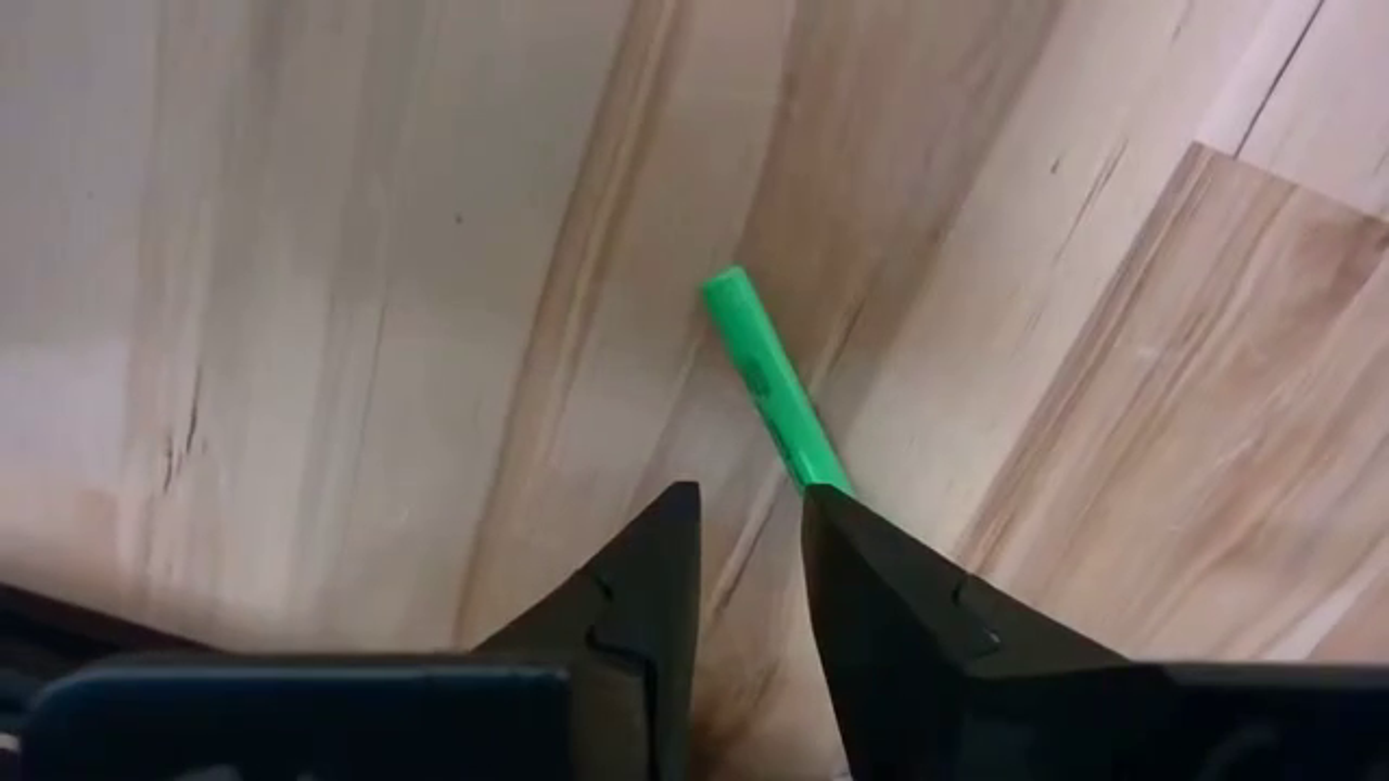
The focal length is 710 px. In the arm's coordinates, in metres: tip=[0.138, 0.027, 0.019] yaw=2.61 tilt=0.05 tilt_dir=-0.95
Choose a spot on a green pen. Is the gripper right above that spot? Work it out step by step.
Green pen: pixel (773, 380)
Going straight down, the gripper lands at: (757, 430)
Gap right in the picture ≈ 0.003 m
Gap up in the picture ≈ 0.013 m
Picture right, in the arm's axes = (cos(yaw), sin(yaw)) = (cos(2.61), sin(2.61)) = (-0.862, 0.507)
Picture up, in the arm's axes = (-sin(yaw), cos(yaw)) = (-0.507, -0.862)
Move = gap right * picture right + gap up * picture up = 0.003 * (-0.862, 0.507) + 0.013 * (-0.507, -0.862) = (-0.009, -0.010) m
Target = tip + move = (0.138, 0.027) + (-0.009, -0.010) = (0.129, 0.017) m
Distance to move = sqrt((-0.009)^2 + (-0.010)^2) = 0.013 m
Lined up (within 0.02 m)? 0.013 < 0.02, so yes
